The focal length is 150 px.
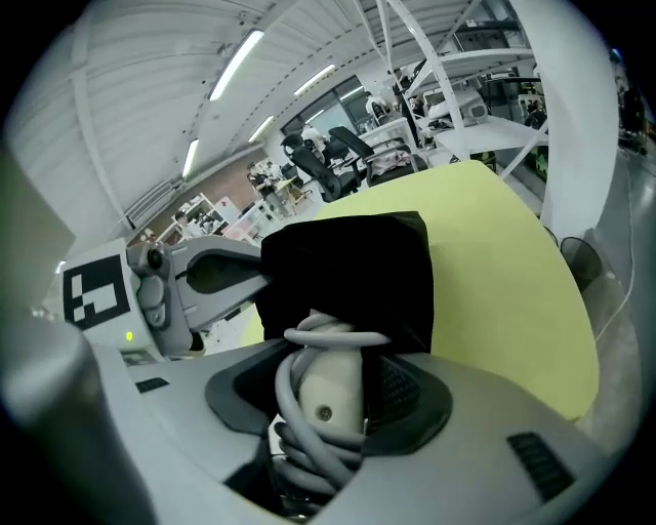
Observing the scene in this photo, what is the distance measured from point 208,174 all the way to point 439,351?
233.91 inches

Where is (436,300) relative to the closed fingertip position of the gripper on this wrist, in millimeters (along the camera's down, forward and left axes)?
(-2, 81, -154)

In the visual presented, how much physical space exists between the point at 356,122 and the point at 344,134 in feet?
15.458

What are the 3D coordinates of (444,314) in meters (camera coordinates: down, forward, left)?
(0.065, 0.171, -0.150)

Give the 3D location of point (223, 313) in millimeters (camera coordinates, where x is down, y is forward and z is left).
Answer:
(40, 110, 86)

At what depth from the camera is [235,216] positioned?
3997 millimetres

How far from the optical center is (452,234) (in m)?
0.232

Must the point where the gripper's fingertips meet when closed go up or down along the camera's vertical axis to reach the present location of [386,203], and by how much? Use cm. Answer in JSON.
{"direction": "up", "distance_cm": 22.5}

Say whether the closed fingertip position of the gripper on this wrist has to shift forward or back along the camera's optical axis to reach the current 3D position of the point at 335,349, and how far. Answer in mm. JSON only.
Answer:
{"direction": "back", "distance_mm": 26}

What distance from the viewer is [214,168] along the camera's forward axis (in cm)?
373.5

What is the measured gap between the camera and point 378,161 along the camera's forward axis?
1.146 metres

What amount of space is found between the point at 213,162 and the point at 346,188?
502.7 cm

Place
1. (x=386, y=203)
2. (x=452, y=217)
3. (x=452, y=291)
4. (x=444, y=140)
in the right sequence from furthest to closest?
(x=444, y=140) → (x=386, y=203) → (x=452, y=217) → (x=452, y=291)

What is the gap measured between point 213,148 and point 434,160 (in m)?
5.271

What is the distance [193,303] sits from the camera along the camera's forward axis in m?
0.100

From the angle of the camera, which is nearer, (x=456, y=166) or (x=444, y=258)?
(x=444, y=258)

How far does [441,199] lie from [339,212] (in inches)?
12.83

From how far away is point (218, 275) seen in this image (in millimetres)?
134

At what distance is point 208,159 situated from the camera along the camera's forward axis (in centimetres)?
350.2

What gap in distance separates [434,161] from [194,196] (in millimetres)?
5539

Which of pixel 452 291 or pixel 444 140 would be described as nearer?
pixel 452 291

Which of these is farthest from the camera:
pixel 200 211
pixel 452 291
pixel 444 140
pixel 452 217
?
pixel 200 211

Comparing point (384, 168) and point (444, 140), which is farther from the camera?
point (384, 168)

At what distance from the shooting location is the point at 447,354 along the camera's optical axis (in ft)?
0.460

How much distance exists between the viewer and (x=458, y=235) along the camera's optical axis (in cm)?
22.3

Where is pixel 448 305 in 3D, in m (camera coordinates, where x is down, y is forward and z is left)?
(0.054, 0.174, -0.158)

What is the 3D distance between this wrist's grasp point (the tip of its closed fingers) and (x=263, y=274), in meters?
0.081
